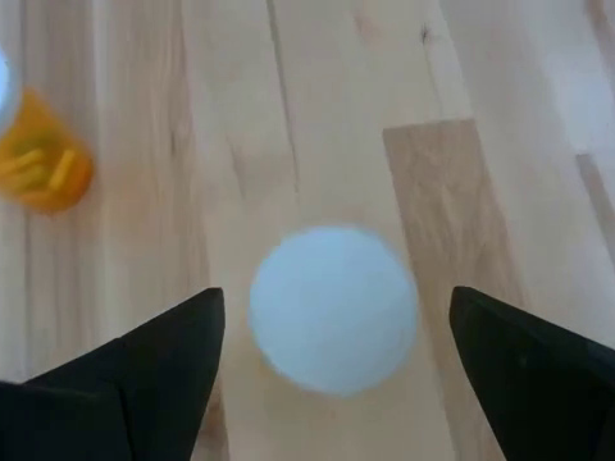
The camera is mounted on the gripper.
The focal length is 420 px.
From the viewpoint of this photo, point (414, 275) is 180 mm away.
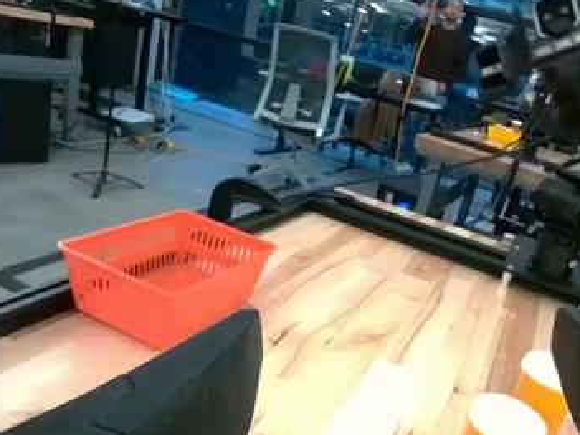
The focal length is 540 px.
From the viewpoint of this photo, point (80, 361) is 386 mm away.
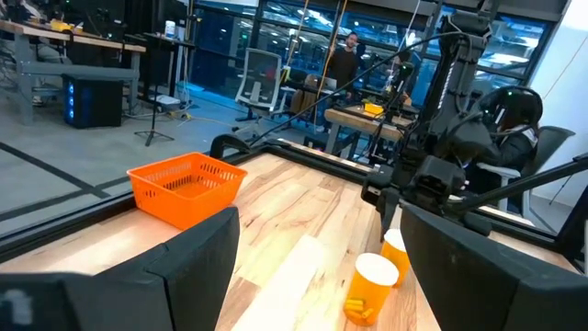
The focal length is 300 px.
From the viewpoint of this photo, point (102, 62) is 3005 mm away.
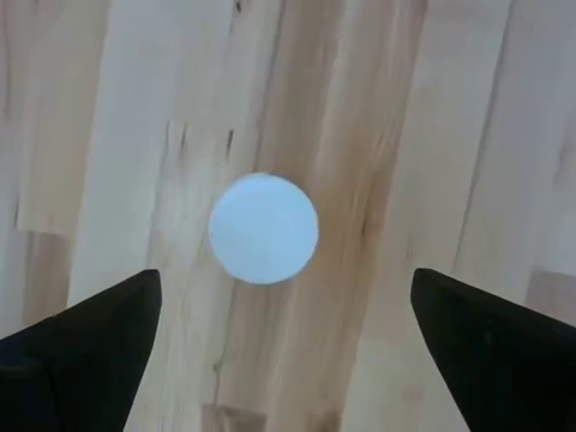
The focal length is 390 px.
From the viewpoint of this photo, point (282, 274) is 159 mm away.
